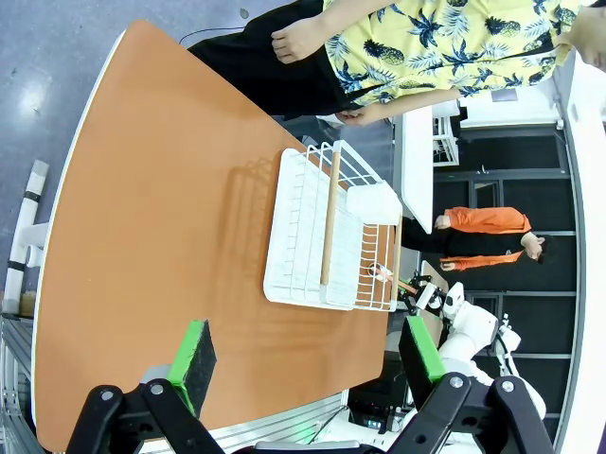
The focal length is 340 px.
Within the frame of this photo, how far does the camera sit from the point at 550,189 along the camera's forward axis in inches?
126.67

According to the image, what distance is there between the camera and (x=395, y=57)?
68.6 centimetres

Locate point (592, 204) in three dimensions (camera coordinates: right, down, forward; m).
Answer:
(3.063, -0.289, 2.697)

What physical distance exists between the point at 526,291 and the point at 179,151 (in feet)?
12.490

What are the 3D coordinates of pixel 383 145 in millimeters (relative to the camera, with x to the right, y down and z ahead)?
(819, -878, 3327)

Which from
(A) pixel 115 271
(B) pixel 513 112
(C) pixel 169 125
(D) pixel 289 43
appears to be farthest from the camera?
(B) pixel 513 112

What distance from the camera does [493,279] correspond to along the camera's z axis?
3.366m

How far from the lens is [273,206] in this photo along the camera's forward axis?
26.10 inches

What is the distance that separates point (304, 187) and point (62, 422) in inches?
24.82

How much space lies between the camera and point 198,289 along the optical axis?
0.499 m

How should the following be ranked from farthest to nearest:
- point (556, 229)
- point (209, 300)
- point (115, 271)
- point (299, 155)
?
1. point (556, 229)
2. point (299, 155)
3. point (209, 300)
4. point (115, 271)

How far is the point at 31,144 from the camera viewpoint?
834 millimetres

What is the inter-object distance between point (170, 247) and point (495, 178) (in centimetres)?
405.6

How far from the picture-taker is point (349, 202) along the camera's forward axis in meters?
0.962

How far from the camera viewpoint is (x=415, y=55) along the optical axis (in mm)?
670

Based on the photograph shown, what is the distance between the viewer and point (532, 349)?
9.734ft

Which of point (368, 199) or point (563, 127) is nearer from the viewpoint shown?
point (368, 199)

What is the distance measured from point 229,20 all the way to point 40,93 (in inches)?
45.00

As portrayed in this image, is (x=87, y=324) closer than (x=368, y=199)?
Yes

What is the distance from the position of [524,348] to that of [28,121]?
428.0 centimetres

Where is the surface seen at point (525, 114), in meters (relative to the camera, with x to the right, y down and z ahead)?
(2.761, -1.457, 3.467)

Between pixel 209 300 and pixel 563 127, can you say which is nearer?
pixel 209 300

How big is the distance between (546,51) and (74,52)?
1458 mm
